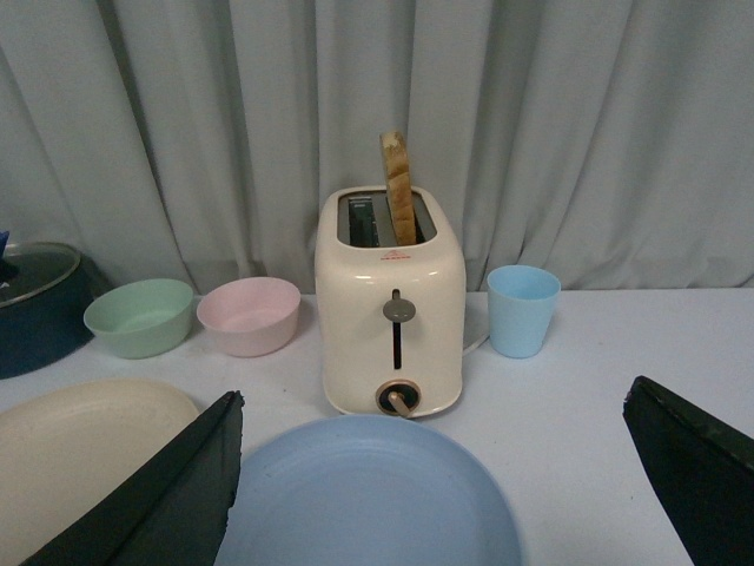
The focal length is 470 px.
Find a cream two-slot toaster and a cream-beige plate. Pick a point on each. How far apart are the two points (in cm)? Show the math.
Cream two-slot toaster: at (391, 301), depth ≈ 35.8 cm
Cream-beige plate: at (74, 442), depth ≈ 42.8 cm
Difference across the image ≈ 31.9 cm
Depth difference = 42.8 - 35.8 = 7.0 cm
Total distance = sqrt(difference across the image^2 + depth difference^2) = sqrt(31.9^2 + 7.0^2) = 32.7 cm
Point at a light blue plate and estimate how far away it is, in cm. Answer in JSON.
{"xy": [351, 489], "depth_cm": 37.8}
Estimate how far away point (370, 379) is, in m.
0.41
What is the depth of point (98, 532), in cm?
6.7
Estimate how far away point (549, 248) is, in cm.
59.8
